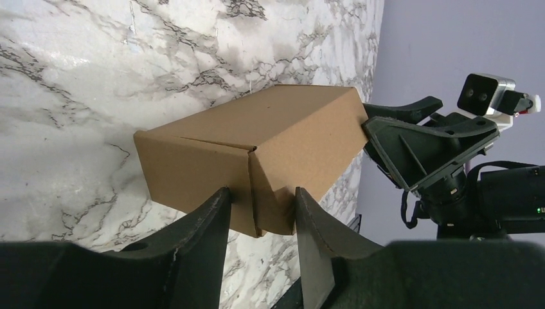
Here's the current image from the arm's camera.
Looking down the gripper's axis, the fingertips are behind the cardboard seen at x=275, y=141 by 2.0 centimetres.
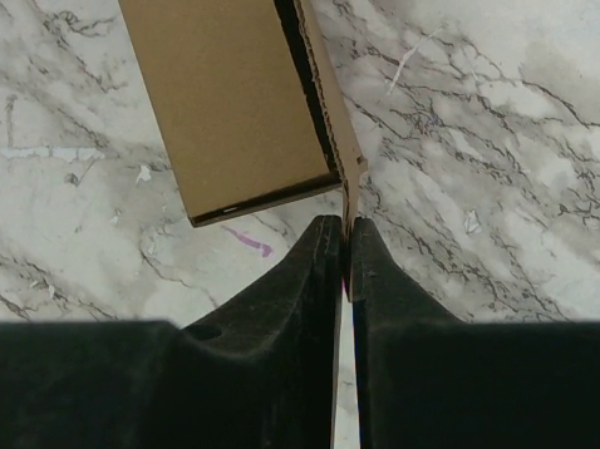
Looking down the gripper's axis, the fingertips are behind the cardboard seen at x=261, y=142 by 2.9 centimetres.
